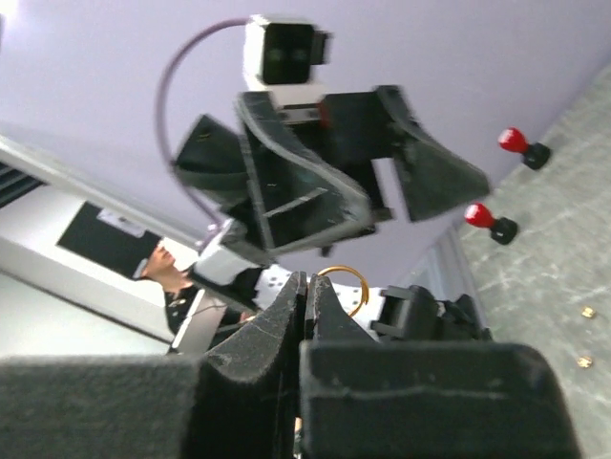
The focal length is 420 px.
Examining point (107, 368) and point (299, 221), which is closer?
point (107, 368)

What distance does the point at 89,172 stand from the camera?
2.761 ft

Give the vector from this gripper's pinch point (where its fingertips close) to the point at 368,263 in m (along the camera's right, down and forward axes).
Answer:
(0.132, 0.054, 0.732)

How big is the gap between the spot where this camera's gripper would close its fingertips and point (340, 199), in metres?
0.07

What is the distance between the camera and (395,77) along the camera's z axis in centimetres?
67.0

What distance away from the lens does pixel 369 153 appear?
0.29m

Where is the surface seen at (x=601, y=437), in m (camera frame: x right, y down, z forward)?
(0.272, 0.190, 0.361)

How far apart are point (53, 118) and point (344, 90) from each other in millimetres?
542

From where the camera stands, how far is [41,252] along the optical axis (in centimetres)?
329.0

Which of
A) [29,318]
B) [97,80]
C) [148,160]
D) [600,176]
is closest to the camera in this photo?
[600,176]

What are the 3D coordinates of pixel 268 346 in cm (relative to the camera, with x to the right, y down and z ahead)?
(-0.7, 2.2, 8.0)

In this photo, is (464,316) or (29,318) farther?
(29,318)

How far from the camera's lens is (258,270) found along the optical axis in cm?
62.4

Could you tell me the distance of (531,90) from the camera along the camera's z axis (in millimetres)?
648

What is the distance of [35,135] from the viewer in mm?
815

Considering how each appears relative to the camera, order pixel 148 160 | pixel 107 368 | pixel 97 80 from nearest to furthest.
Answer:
1. pixel 107 368
2. pixel 97 80
3. pixel 148 160

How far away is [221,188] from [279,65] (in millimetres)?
108

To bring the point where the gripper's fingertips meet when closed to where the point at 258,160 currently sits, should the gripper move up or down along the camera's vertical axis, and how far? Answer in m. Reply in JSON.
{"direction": "up", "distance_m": 0.060}

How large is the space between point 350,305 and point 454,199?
1.129 feet

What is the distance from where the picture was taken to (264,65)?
283mm

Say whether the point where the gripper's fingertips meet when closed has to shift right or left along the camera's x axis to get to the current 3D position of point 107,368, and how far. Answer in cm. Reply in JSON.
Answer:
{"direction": "left", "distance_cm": 1.9}

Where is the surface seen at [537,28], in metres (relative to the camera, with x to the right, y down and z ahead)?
(0.351, -0.305, 0.601)

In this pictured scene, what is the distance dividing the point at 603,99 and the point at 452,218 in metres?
0.32

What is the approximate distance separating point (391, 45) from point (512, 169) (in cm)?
30.4

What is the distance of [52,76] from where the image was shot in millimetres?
750

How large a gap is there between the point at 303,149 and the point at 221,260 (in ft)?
1.12
